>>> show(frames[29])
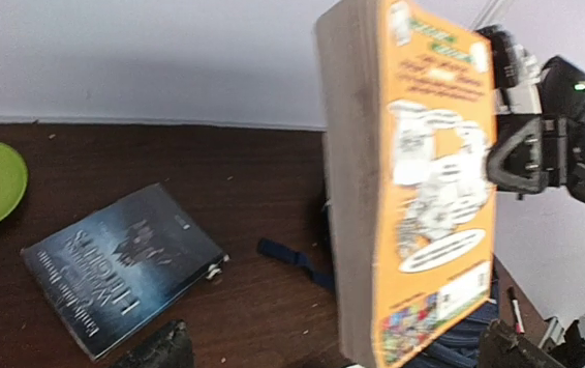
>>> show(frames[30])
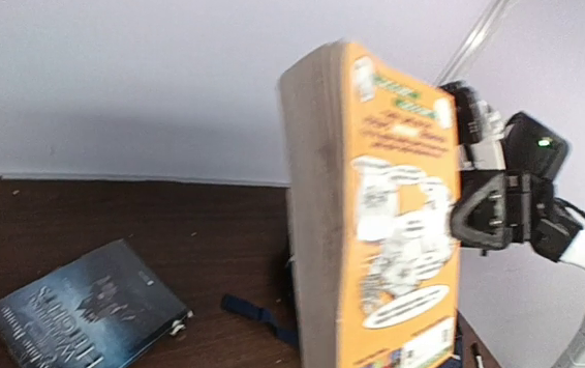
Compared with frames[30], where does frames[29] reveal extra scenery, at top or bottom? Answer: bottom
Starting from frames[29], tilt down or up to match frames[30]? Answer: up
